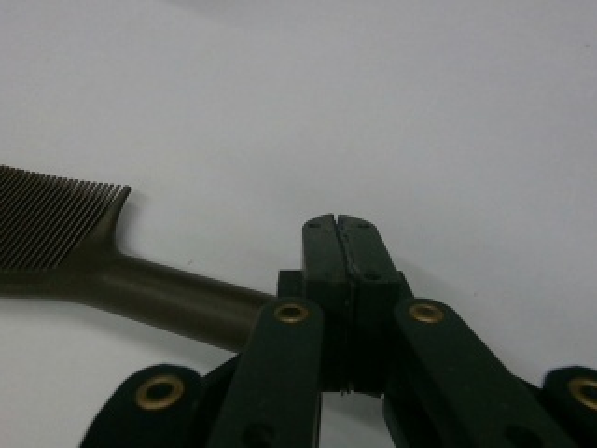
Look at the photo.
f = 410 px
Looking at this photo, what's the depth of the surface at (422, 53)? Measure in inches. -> Somewhere near 7.3 in.
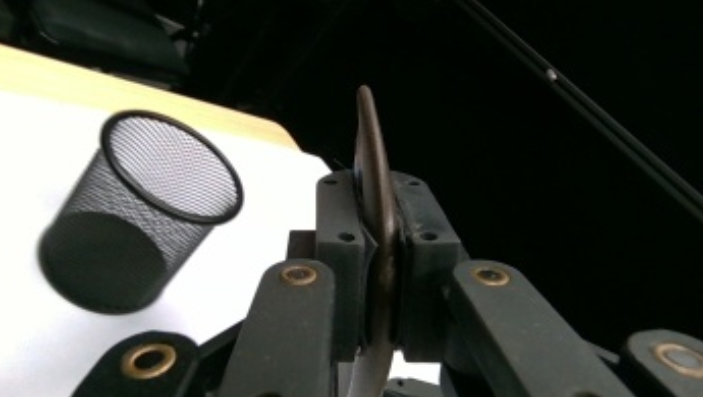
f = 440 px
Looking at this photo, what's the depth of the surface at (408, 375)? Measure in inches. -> Somewhere near 17.8 in.
